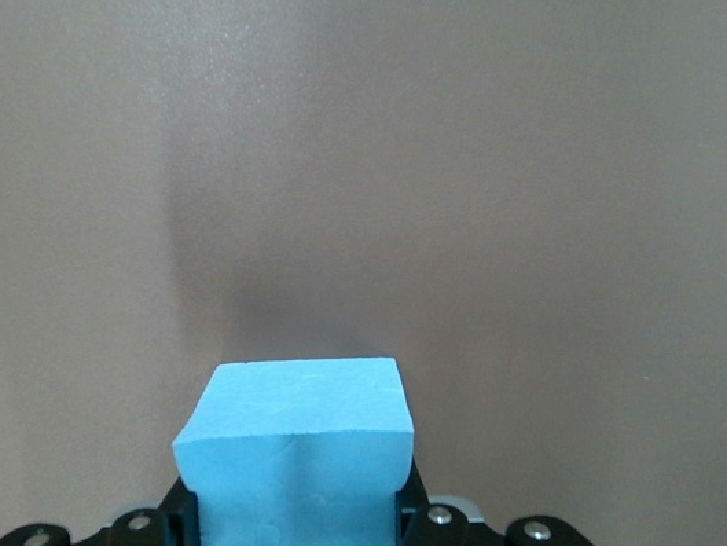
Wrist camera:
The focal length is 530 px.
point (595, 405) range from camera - 19.4 cm.
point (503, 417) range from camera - 19.2 cm.
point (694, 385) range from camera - 19.5 cm.
